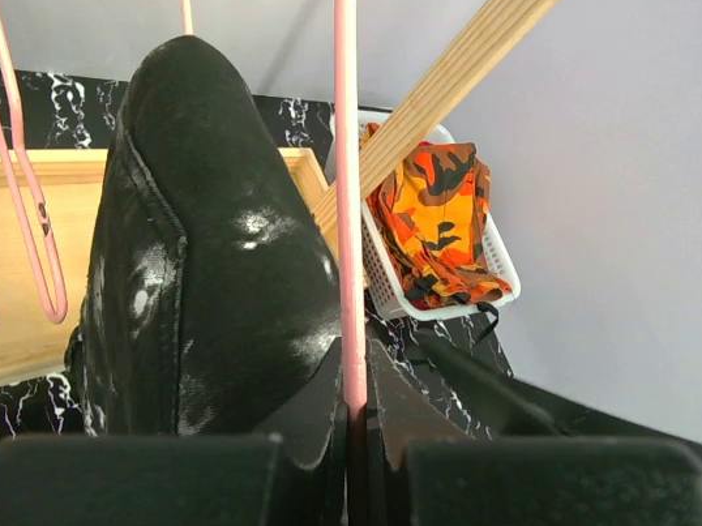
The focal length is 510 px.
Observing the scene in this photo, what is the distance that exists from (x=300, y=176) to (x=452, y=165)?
243 millimetres

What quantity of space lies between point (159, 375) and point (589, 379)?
78.9cm

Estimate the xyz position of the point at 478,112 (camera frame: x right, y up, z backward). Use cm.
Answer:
(23.1, 27.1, -92.2)

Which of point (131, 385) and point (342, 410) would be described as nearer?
point (342, 410)

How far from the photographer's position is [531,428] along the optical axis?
209 millimetres

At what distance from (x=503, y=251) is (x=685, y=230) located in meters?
0.265

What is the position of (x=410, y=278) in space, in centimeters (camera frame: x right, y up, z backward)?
(8.0, -2.2, -68.5)

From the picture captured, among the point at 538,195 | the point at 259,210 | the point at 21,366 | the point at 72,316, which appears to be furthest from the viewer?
the point at 538,195

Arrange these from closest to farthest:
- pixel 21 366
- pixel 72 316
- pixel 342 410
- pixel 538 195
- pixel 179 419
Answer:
pixel 342 410 < pixel 179 419 < pixel 21 366 < pixel 72 316 < pixel 538 195

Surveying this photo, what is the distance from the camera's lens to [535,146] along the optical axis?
2.753 ft

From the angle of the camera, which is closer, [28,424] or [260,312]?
[260,312]

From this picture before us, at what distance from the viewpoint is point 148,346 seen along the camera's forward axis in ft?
0.547

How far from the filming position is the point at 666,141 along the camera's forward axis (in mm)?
683

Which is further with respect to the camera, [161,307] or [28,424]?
[28,424]

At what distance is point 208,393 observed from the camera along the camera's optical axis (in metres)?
0.157

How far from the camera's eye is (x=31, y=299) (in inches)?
21.27

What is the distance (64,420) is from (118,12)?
48.1 cm

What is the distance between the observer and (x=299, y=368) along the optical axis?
0.529 ft

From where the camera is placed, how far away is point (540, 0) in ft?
1.458

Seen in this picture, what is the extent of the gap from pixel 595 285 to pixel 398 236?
1.080ft

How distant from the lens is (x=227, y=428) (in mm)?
152

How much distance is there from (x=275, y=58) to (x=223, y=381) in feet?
2.418

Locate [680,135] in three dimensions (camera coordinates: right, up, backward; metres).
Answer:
(0.442, 0.172, -0.668)
